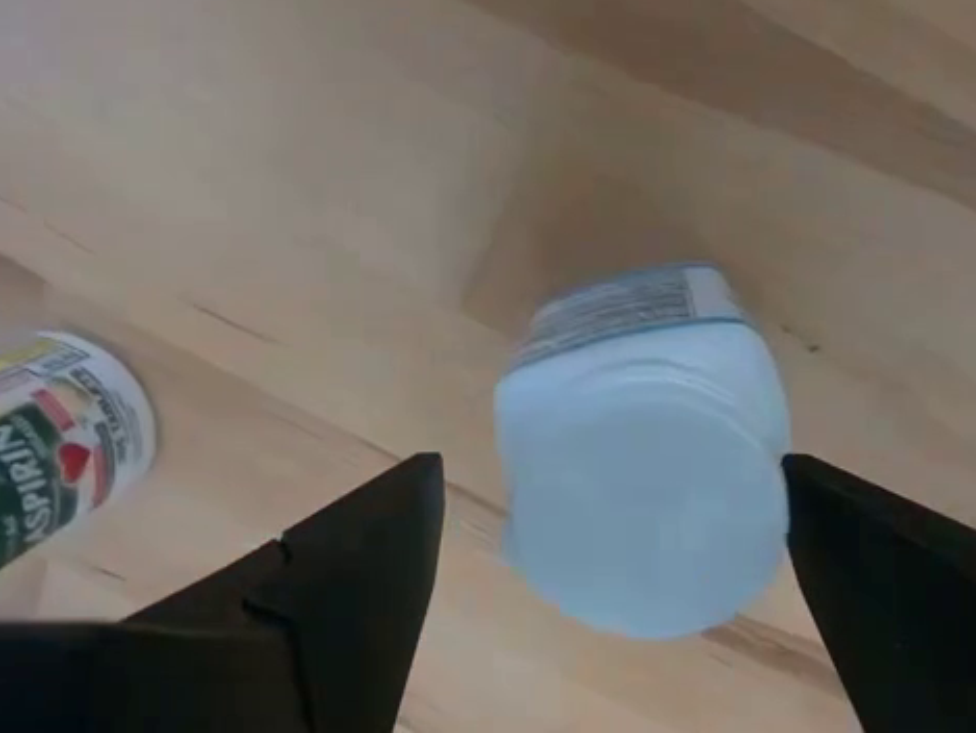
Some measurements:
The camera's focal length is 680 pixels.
### Which direction would be a mistaken instruction for sliding from the white-capped bottle at [648, 467] over to the aspirin bottle at [9, 484] in this image, right or left?
A: right
B: left
A

### If the camera image is displayed rotated a half-turn, which side, left or right, would the white-capped bottle at [648, 467] be on relative to the aspirin bottle at [9, 484]?
A: left
B: right
A

